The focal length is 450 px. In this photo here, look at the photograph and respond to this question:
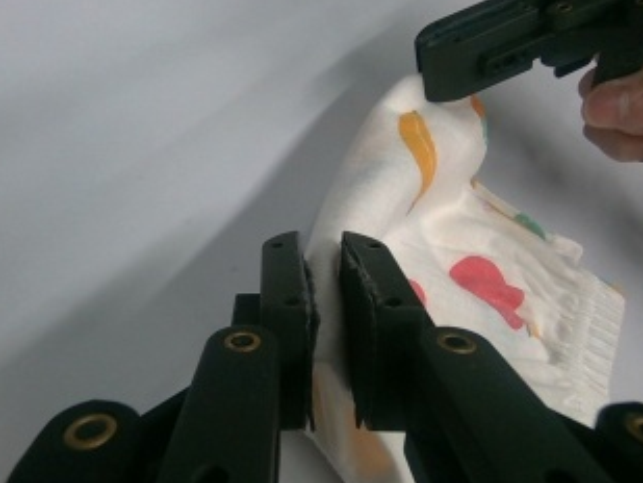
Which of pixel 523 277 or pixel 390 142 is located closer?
pixel 390 142

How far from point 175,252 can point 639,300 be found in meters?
0.261

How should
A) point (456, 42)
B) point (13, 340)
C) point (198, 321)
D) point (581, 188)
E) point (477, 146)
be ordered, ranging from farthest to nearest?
point (581, 188) > point (477, 146) > point (456, 42) > point (198, 321) > point (13, 340)

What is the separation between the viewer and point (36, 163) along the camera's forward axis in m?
0.122

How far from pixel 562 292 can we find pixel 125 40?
0.191 meters

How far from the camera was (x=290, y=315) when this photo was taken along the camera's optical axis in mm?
77

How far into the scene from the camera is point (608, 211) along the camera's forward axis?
0.959 feet

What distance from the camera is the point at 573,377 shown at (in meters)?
0.177

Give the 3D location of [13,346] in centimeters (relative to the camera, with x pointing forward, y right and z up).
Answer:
(10.1, -7.3, -2.5)

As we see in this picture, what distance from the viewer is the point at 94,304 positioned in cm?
11.4

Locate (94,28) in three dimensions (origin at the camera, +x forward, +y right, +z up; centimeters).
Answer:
(15.2, -8.0, 7.5)

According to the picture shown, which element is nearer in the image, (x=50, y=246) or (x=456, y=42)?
(x=50, y=246)

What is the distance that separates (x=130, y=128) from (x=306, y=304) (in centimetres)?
10.0

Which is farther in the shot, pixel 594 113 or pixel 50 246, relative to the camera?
pixel 594 113

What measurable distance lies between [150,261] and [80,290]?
2.1 cm

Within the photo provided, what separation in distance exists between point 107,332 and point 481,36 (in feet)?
0.512

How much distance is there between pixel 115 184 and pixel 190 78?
0.182ft

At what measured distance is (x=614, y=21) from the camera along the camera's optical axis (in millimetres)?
160

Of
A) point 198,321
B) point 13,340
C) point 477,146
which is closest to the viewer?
point 13,340

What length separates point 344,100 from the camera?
204 mm

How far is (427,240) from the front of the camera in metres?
0.166

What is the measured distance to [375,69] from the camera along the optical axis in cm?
22.6

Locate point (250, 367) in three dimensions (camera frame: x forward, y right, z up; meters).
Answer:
(0.063, -0.010, -0.018)
